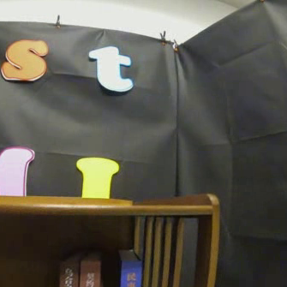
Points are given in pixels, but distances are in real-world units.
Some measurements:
[INFO] spatial distance pixel x=193, y=148 to pixel x=200, y=50: 57 cm
[INFO] pixel x=94, y=45 depth from viewpoint: 126 cm
[INFO] z offset pixel x=200, y=50 from pixel x=0, y=121: 37 cm
[INFO] spatial distance pixel x=116, y=97 to pixel x=279, y=205: 80 cm
[INFO] pixel x=279, y=205 camera depth: 81 cm
[INFO] real distance pixel x=0, y=121 to pixel x=94, y=45: 62 cm
[INFO] pixel x=105, y=89 depth estimate: 119 cm
[INFO] range to pixel x=193, y=148: 120 cm
